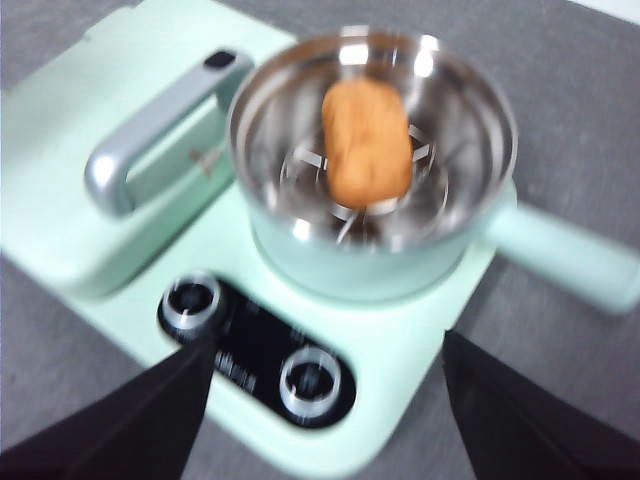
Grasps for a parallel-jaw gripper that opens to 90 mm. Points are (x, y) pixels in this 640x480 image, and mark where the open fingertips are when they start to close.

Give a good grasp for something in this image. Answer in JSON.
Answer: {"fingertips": [[263, 392], [357, 382]]}

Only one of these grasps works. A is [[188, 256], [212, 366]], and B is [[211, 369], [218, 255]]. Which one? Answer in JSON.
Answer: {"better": "A", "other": "blocked"}

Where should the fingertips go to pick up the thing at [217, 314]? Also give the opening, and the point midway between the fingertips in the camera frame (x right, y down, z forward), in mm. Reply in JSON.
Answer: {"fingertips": [[159, 281], [240, 338]], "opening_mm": 66, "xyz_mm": [-80, 43, 279]}

